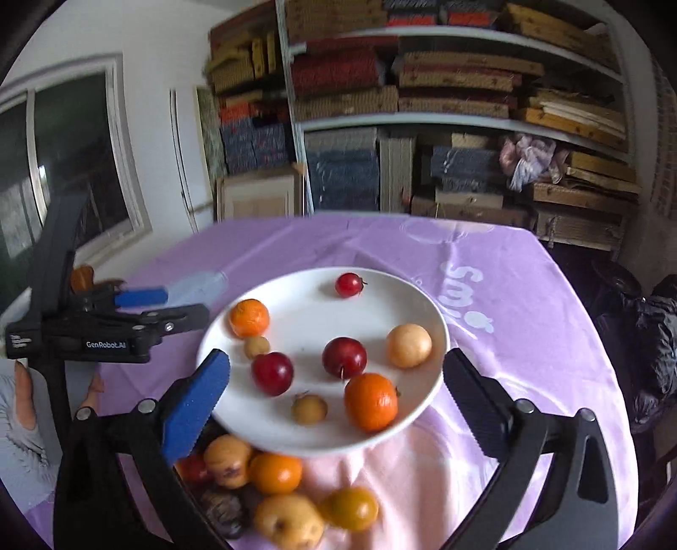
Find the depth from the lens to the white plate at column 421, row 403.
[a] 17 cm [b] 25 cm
a
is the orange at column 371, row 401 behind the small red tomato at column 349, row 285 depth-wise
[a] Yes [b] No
b
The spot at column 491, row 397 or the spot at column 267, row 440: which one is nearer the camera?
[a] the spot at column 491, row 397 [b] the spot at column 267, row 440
a
